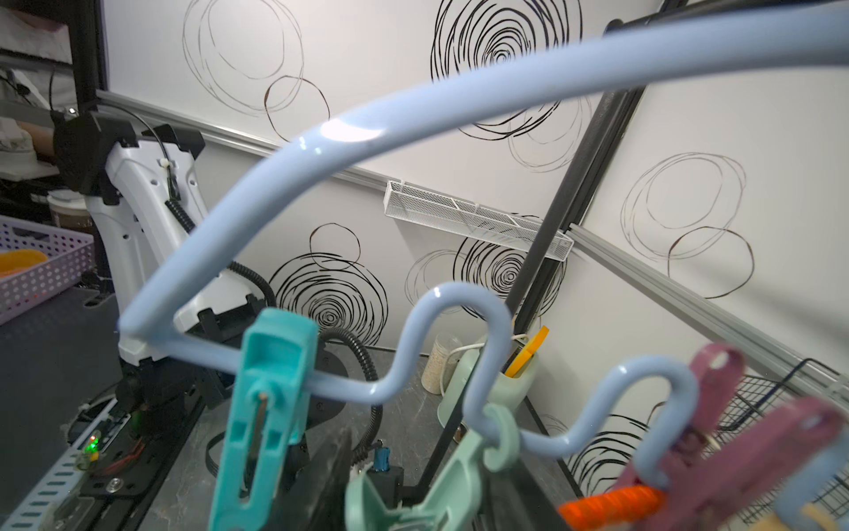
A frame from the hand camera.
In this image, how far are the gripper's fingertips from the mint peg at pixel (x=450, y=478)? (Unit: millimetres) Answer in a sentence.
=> That's about 16 mm.
